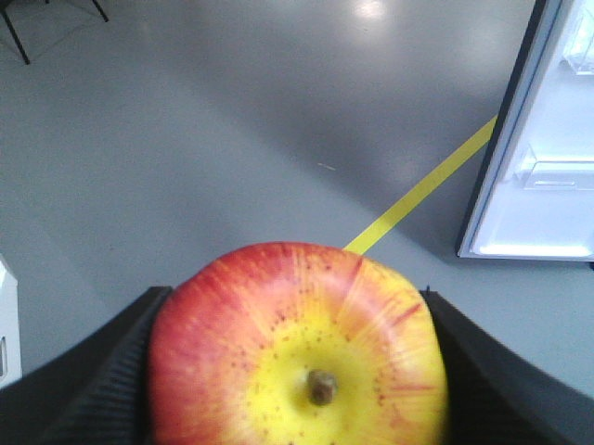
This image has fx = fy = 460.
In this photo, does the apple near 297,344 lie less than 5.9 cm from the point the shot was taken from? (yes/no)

No

